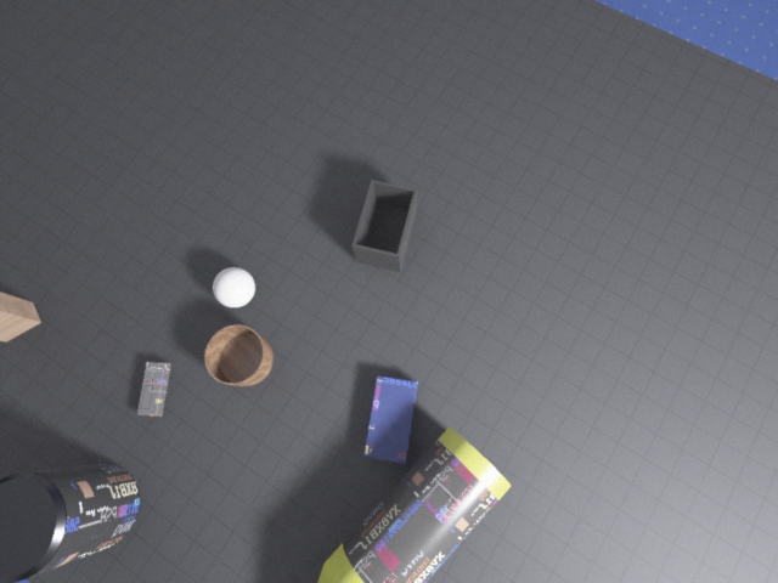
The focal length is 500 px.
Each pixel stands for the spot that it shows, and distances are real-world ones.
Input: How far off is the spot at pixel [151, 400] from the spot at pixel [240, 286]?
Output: 0.14 metres
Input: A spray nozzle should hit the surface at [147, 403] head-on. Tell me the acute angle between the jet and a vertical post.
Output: 0 degrees
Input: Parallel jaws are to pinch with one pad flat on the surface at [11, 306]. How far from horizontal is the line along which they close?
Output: 0 degrees
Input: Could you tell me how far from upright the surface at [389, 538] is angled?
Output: 68 degrees
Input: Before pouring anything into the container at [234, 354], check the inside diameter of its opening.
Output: 0.05 metres
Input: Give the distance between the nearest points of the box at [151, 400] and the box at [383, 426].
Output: 0.20 metres
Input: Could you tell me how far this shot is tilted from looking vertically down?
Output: 16 degrees
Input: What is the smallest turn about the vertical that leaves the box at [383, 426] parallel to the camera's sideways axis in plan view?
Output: 81 degrees
